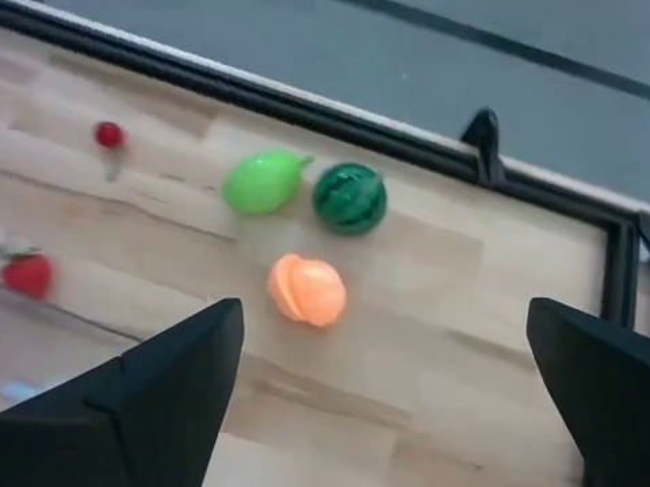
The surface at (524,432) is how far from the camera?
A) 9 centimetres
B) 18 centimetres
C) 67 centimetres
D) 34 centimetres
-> D
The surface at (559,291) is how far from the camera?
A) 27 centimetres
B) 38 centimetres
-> B
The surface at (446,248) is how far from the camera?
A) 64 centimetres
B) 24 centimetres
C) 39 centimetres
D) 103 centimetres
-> C
